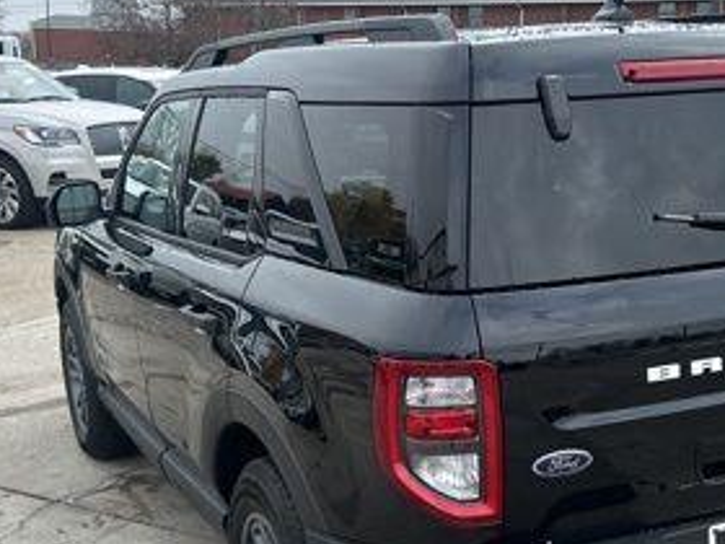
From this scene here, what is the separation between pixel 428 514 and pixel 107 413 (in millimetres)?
3208

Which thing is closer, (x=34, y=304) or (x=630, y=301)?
(x=630, y=301)

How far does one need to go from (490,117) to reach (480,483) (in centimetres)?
80

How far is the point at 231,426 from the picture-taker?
338 cm

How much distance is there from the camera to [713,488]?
2.68 meters

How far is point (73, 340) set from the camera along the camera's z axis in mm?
5776

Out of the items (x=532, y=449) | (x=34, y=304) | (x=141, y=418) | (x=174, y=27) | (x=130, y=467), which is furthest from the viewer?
(x=174, y=27)

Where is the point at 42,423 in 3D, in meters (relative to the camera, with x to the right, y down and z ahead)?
(-1.67, 0.81, 6.46)

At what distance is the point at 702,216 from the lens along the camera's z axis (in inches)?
108

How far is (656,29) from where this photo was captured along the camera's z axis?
295 cm

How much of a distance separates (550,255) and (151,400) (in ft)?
7.10

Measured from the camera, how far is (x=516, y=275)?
2.58 meters

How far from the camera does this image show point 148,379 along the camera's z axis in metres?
4.34

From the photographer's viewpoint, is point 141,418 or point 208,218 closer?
point 208,218

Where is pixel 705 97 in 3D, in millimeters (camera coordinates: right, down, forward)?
(828, -424, 2835)

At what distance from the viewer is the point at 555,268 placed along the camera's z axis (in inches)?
103

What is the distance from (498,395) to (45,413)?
4654mm

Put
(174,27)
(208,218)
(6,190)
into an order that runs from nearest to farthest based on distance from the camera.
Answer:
1. (208,218)
2. (6,190)
3. (174,27)

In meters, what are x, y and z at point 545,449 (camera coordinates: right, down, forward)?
(0.39, 0.38, 2.52)

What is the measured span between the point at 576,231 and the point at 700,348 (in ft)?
1.27

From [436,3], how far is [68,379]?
46.8 meters

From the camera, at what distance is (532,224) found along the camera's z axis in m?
2.61
